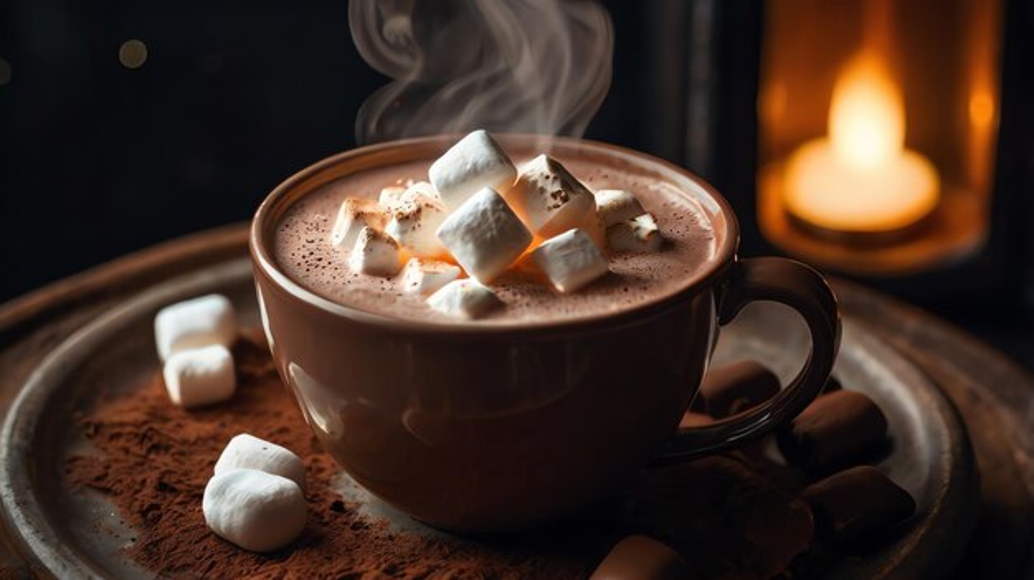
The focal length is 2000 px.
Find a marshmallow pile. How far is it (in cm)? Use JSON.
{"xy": [489, 227], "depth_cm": 42.3}
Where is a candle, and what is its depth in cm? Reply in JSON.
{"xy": [861, 161], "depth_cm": 74.8}
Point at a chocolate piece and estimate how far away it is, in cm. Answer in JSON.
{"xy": [856, 504], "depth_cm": 44.1}
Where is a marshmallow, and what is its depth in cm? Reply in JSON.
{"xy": [255, 509], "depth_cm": 43.2}
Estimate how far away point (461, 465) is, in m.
0.424
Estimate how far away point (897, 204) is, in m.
0.739
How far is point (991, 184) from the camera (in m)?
0.700
